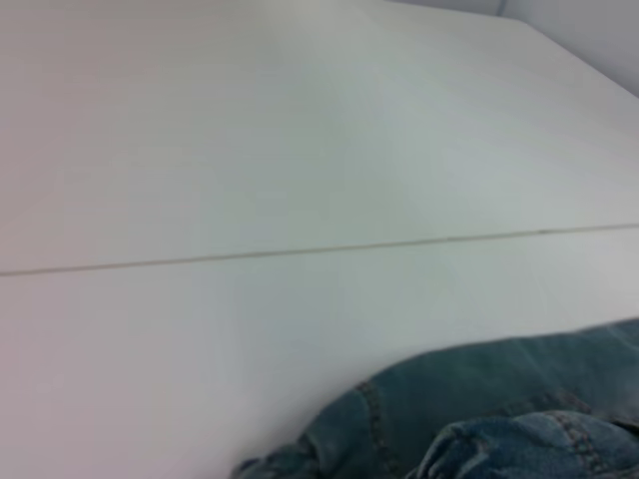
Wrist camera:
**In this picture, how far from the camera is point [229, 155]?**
Roughly 50.8 centimeters.

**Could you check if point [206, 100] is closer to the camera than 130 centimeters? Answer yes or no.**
Yes

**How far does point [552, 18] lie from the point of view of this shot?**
Estimated at 109.4 centimeters.

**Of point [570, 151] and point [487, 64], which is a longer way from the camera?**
Point [487, 64], by depth.

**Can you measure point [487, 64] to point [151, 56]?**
I'd say 49.7 centimeters.

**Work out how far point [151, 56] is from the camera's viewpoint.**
61.3 centimeters or so.

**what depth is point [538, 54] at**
That's 99.2 centimeters.

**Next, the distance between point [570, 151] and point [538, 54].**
Just about 35.5 centimeters.

